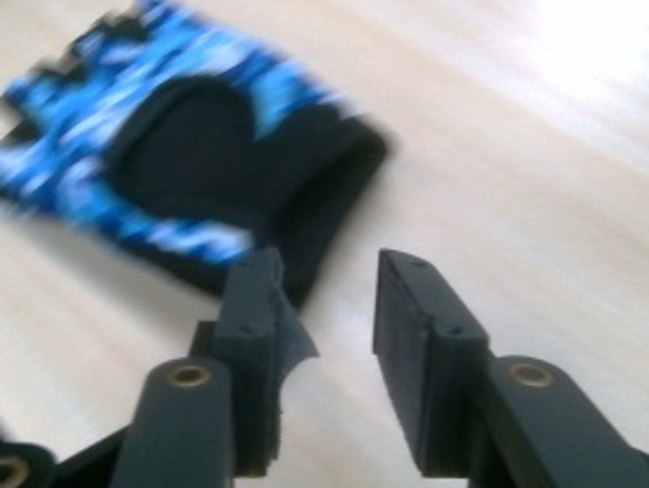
I'd like the distance from the camera to the glove at pixel x=181, y=174.
Approximately 14.7 centimeters.
For this image, determine the depth of pixel x=70, y=244.
That's 16.5 centimeters.
Could you estimate how far pixel x=219, y=370 is from the camera?
Approximately 6.9 centimeters.
Give me the range from the camera to pixel x=89, y=167.
Approximately 14.2 centimeters.
Quick one: depth of pixel x=105, y=410?
Roughly 14.2 centimeters.
